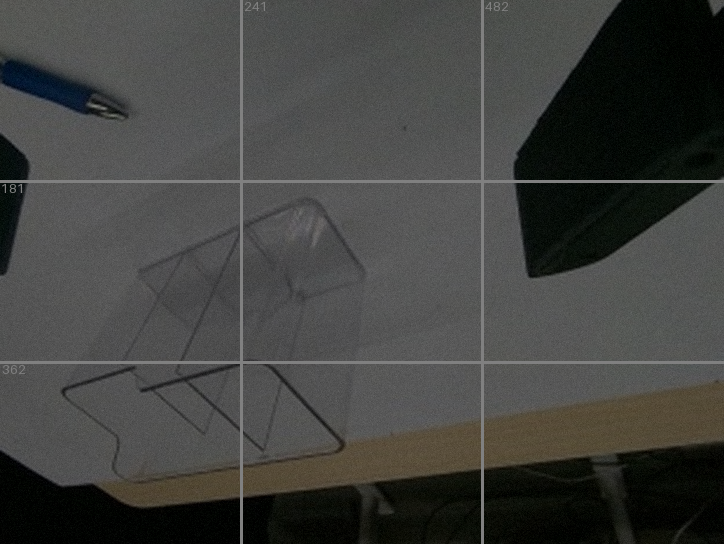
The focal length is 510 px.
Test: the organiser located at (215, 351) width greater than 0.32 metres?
no
